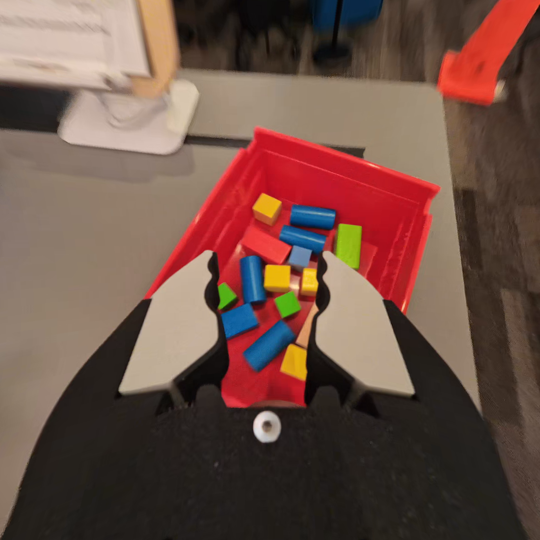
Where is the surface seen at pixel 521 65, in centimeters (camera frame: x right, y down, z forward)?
(148.4, -120.2, 133.5)

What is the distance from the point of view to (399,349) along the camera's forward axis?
7.1 centimetres

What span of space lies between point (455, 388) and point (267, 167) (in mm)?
306

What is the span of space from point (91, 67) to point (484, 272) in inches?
54.30

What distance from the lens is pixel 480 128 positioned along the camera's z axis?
1219mm

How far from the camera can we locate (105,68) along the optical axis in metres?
0.259

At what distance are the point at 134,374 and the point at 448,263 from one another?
0.379 m

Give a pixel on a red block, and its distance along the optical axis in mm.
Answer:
[264,244], 299 mm

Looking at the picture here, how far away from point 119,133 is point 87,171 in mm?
89

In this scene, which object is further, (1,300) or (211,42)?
(211,42)

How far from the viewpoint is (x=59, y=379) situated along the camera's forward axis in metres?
0.287

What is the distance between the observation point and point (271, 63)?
4.677ft

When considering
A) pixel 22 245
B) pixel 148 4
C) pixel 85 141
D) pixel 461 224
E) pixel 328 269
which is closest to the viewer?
pixel 328 269

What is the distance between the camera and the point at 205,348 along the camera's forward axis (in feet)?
0.231

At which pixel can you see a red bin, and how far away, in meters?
[336,175], 0.270 meters

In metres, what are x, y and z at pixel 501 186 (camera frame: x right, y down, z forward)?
(1.134, -0.408, 1.112)

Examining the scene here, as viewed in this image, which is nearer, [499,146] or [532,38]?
[499,146]

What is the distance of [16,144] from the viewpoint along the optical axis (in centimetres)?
41.1

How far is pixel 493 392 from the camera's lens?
849 mm
